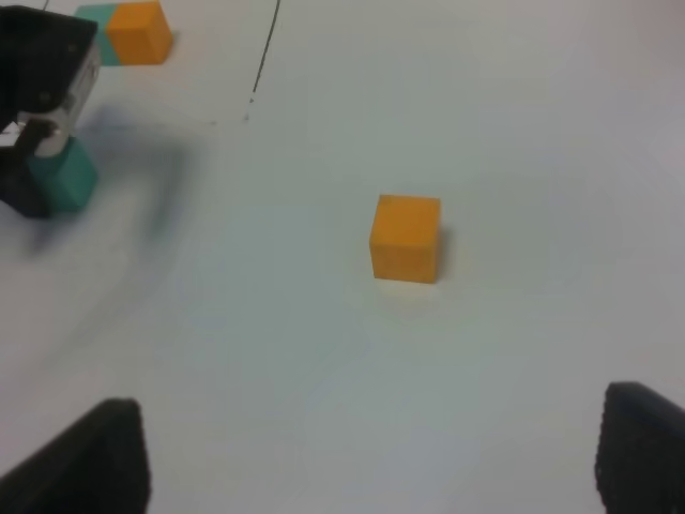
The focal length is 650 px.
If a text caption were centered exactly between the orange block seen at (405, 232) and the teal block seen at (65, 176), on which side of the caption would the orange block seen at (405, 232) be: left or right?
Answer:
Right.
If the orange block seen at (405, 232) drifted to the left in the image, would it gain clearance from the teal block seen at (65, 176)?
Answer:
No.
